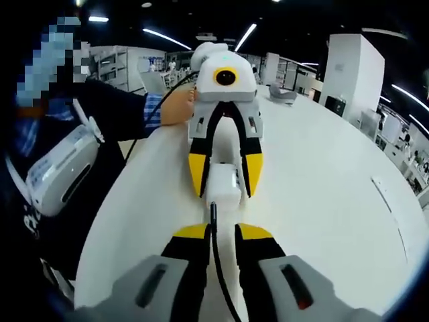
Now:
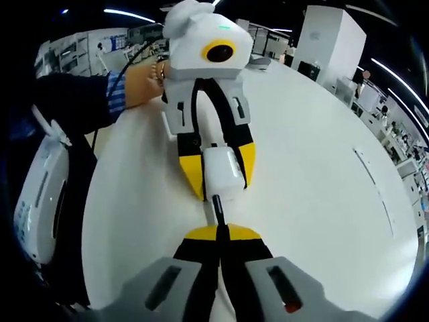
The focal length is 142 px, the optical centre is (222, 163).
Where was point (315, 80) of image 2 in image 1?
[341, 115]
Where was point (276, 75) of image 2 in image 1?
[301, 109]
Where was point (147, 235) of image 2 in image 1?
[154, 223]
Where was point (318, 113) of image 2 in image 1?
[338, 144]
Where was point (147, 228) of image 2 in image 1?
[156, 218]
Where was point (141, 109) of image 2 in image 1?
[175, 128]
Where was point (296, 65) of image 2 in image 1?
[323, 100]
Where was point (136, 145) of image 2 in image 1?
[164, 154]
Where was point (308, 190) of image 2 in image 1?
[316, 211]
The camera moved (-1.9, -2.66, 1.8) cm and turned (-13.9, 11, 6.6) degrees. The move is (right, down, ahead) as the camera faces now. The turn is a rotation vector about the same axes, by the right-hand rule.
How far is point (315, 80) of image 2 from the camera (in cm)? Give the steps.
Same point in image 1: (341, 115)
Lens distortion: too large to triangulate
Depth ≈ 195.7 cm
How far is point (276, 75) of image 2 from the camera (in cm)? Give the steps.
Same point in image 1: (301, 109)
Lens distortion: too large to triangulate
Depth ≈ 61.5 cm
